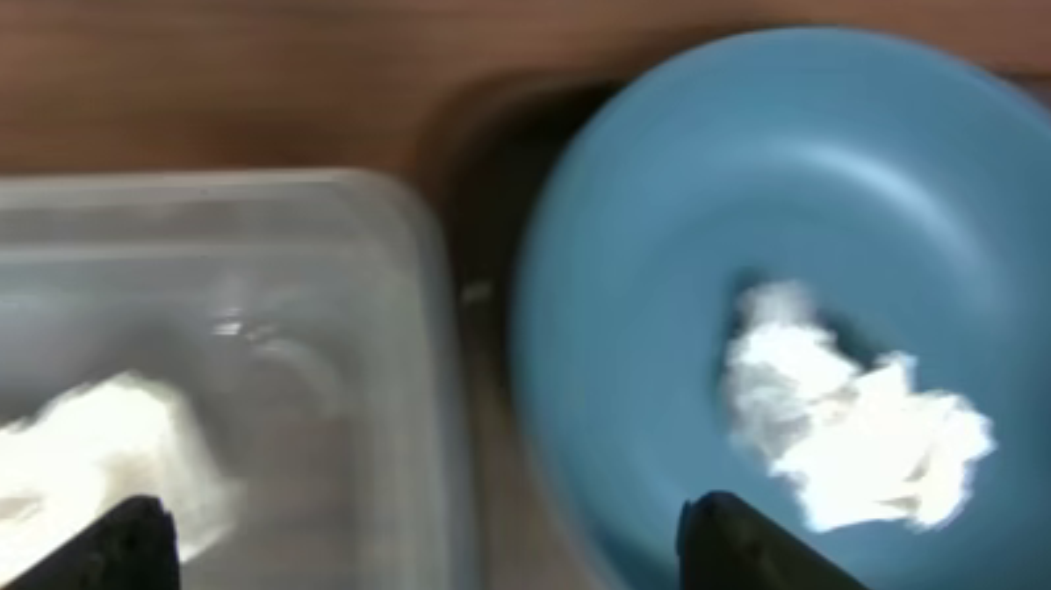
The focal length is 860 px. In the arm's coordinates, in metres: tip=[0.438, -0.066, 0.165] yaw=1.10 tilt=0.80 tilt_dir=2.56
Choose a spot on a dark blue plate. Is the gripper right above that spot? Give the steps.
Dark blue plate: at (817, 156)
Going straight down, the gripper lands at: (353, 534)
Gap right in the image ≈ 0.151 m
Gap up in the image ≈ 0.120 m
Image right, in the arm's axes = (cos(yaw), sin(yaw)) = (cos(1.10), sin(1.10)) = (0.454, 0.891)
Image up, in the arm's axes = (-sin(yaw), cos(yaw)) = (-0.891, 0.454)
Move = gap right × image right + gap up × image up = 0.151 × (0.454, 0.891) + 0.120 × (-0.891, 0.454) = (-0.038, 0.189) m
Target = tip + move = (0.438, -0.066) + (-0.038, 0.189) = (0.400, 0.123) m
Length of the move = √((-0.038)² + 0.189²) = 0.193 m
Lined up (within 0.02 m)? 0.193 ≥ 0.02, so no
